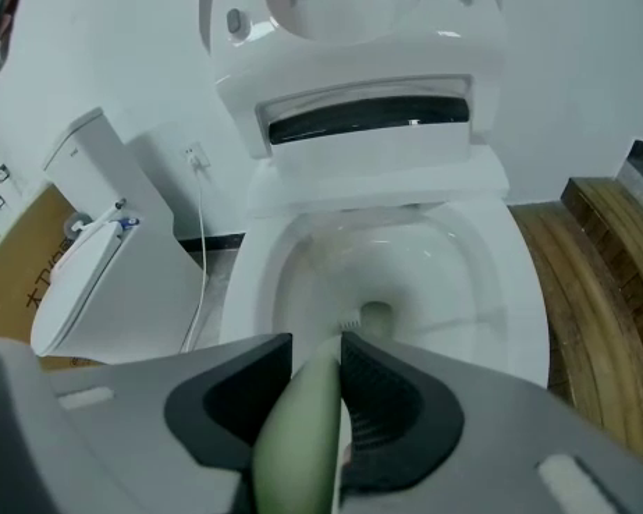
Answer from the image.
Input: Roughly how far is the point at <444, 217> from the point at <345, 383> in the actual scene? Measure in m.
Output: 0.281 metres.
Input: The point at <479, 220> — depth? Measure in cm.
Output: 24.0 centimetres.
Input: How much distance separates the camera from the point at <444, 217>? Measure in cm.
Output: 28.8 centimetres.
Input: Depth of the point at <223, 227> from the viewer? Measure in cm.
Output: 78.7 centimetres.
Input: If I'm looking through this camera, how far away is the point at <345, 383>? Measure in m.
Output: 0.107 metres.
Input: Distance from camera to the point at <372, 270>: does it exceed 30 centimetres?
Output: Yes.
